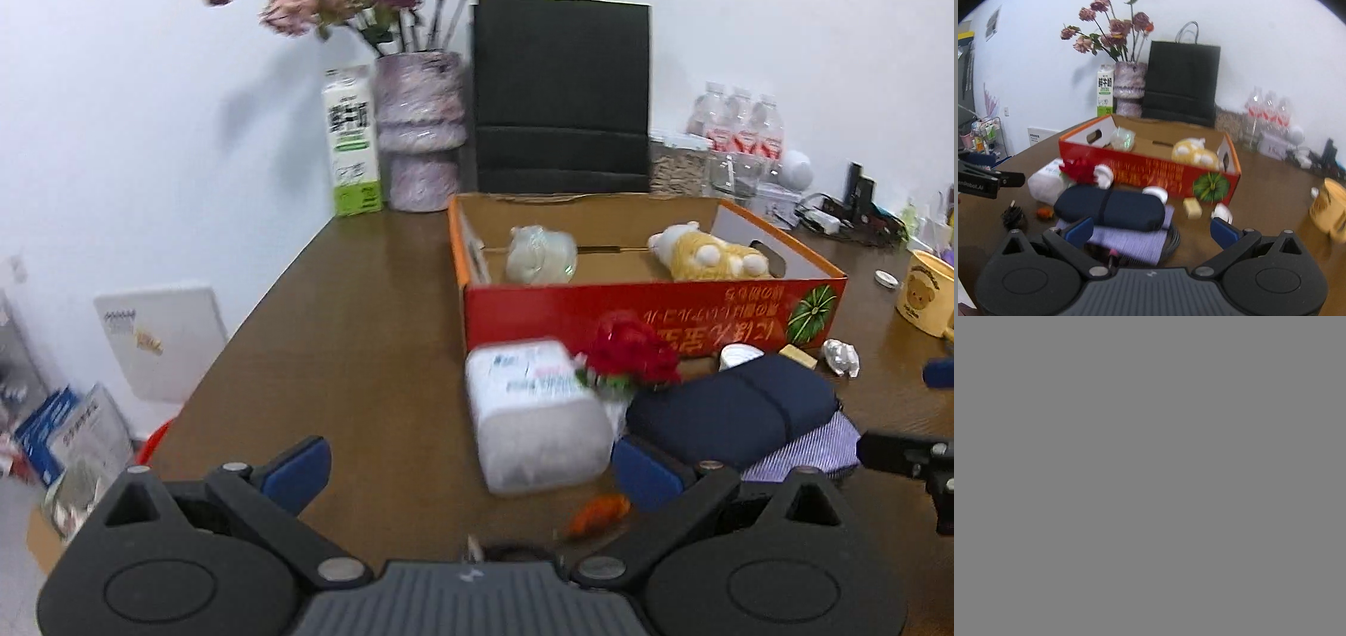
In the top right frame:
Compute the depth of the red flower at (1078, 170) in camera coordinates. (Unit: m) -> 0.243 m, roughly.
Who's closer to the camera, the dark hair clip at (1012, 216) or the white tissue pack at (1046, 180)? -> Going with the dark hair clip.
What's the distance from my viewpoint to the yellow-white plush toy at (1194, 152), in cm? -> Approximately 34.7 cm.
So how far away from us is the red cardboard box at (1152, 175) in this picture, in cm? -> Around 28.5 cm.
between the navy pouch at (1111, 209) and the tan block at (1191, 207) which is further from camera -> I think the tan block.
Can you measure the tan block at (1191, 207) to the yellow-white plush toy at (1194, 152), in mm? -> That's roughly 126 mm.
